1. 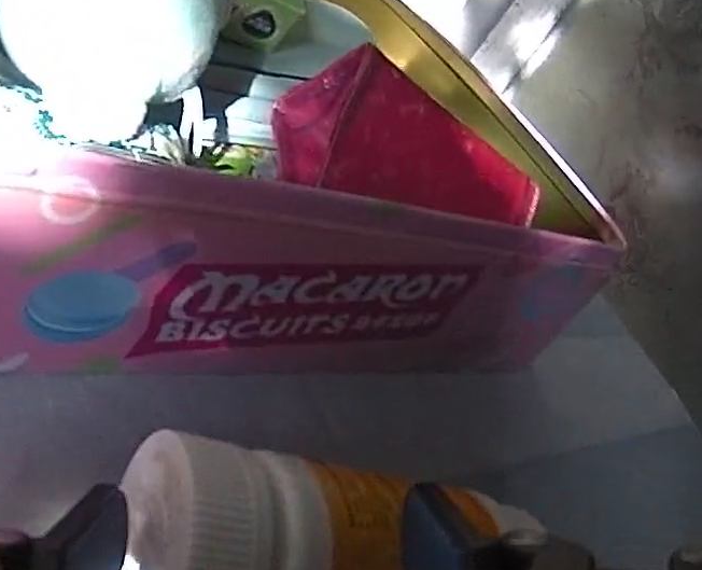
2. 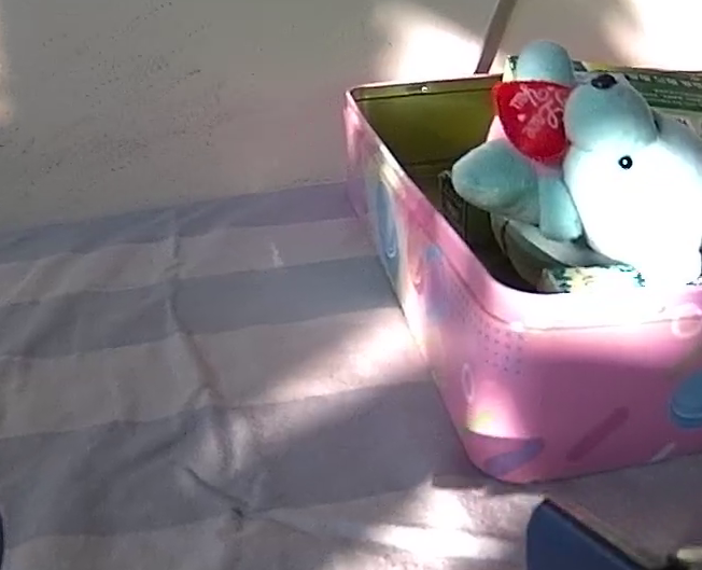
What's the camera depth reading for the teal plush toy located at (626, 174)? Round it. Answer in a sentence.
I'd estimate 30 cm.
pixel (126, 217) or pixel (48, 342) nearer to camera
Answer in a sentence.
Pixel (48, 342) is nearer.
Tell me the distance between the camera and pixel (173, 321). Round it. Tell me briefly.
Somewhere near 39 cm.
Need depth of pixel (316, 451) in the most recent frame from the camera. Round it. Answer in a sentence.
Its depth is about 30 cm.
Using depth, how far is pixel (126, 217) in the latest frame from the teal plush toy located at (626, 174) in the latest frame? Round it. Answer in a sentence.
That's roughly 34 cm.
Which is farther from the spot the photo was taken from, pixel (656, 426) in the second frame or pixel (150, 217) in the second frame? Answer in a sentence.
Pixel (150, 217) in the second frame is more distant.
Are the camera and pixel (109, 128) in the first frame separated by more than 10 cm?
Yes
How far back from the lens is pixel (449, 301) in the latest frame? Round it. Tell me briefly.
Depth: 30 cm.
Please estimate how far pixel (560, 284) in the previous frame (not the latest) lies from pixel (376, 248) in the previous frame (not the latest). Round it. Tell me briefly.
Roughly 11 cm in a straight line.
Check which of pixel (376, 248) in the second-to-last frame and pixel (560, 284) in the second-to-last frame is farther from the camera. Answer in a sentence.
That's pixel (560, 284) in the second-to-last frame.
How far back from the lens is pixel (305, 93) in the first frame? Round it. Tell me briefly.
Estimated at 27 cm.
